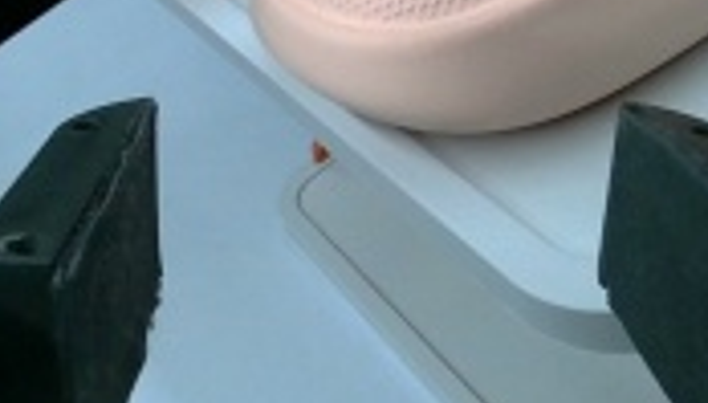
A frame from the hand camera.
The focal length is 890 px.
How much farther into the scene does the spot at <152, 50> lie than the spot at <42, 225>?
about 0.464 metres
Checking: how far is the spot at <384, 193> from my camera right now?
about 0.171 metres
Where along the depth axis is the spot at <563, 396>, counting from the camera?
about 0.308 metres
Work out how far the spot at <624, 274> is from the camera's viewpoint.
about 0.100 metres
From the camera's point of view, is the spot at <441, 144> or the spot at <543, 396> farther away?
the spot at <543, 396>
